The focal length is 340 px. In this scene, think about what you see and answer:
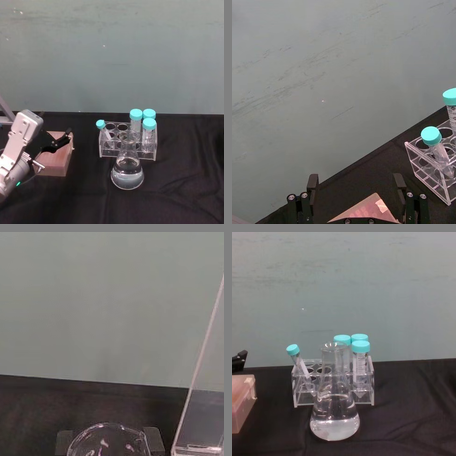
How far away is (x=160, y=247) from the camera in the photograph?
1.912 ft

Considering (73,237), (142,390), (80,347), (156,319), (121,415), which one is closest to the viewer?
(121,415)

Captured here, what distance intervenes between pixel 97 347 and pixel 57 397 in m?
0.453

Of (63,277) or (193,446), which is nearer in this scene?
(193,446)

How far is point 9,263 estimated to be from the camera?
0.606 m

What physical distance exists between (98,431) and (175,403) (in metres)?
0.149

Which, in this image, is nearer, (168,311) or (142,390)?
(142,390)

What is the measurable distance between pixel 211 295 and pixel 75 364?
0.328 metres

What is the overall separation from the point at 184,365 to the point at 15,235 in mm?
445

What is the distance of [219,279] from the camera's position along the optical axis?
0.618 meters

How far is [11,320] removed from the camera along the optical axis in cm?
68.6

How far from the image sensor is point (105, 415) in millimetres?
268

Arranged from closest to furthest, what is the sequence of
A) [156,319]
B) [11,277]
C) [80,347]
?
[11,277] → [156,319] → [80,347]

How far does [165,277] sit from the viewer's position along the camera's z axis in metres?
0.620

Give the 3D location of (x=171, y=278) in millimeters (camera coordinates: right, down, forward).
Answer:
(109, -121, 621)

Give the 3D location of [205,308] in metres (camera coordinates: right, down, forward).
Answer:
(0.181, -0.069, 0.658)

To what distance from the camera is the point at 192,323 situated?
681mm

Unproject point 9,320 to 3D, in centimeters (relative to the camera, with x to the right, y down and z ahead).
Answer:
(-21.1, -4.9, 68.6)

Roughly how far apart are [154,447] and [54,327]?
57.3cm

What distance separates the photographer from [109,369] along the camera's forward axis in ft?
2.540

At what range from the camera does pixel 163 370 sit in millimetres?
769

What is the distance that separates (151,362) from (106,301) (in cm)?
18.5

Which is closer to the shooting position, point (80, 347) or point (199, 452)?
point (199, 452)
